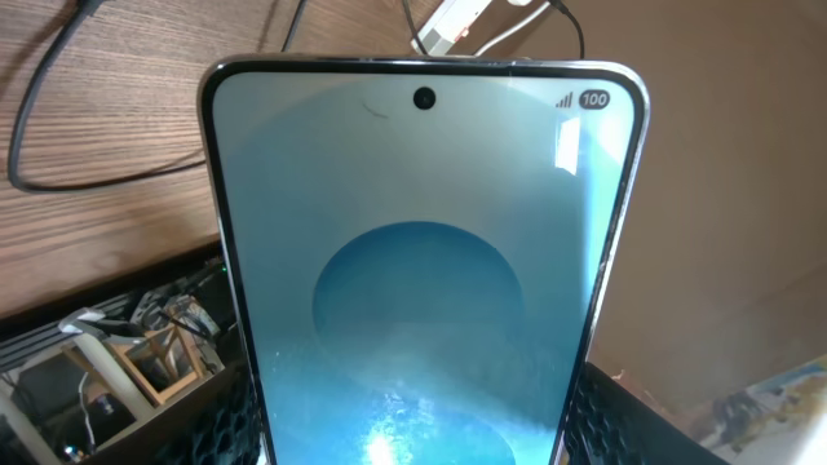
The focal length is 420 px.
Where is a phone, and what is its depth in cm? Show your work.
Location: (423, 178)
Edge pixels: (226, 260), (610, 260)
Apparent span = 610 - 226 = 384 px
Actual span ≈ 7.1 cm
Distance = focal length × actual span / apparent span = 420 × 7.1 / 384 = 7.8 cm
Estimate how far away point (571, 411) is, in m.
0.092
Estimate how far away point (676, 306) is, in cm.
81.8
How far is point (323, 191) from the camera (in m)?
0.072
